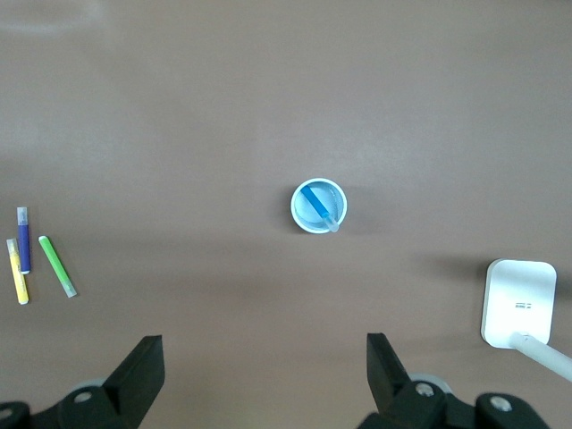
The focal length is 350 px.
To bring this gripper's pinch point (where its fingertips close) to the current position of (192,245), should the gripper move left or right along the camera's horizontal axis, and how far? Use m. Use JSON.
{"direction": "left", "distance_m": 0.175}

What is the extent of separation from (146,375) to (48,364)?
2.486 ft

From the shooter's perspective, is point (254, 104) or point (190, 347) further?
point (190, 347)

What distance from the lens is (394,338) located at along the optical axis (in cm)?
67.0

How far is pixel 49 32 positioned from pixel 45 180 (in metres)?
0.279

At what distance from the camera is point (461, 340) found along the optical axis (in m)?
0.665

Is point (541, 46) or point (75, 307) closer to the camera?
point (541, 46)

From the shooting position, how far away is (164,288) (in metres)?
0.680

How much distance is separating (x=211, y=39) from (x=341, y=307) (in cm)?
56.4

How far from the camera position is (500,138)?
0.633 metres

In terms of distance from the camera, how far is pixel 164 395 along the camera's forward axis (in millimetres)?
698

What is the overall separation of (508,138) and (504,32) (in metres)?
0.190

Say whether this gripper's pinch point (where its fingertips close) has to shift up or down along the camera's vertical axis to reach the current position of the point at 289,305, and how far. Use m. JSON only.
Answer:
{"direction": "down", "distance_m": 0.114}

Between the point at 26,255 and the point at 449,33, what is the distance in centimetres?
90.9

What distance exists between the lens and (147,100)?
65.2 centimetres

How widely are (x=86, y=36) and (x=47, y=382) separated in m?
0.694

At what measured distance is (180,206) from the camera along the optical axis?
2.185 ft

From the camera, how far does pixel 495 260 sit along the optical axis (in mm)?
649

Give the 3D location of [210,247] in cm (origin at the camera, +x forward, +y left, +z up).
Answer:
(67.0, 15.0, -6.0)

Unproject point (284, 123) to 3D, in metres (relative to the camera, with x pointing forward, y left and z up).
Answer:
(0.646, 0.007, 0.172)

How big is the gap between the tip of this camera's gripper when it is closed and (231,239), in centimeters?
51.3

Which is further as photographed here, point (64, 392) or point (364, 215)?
point (64, 392)

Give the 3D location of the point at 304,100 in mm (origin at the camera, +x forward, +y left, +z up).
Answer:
(642, -30, 214)

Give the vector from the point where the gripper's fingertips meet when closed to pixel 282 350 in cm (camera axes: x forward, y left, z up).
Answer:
(51.7, 0.0, -20.6)

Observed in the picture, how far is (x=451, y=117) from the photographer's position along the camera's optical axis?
2.080 ft
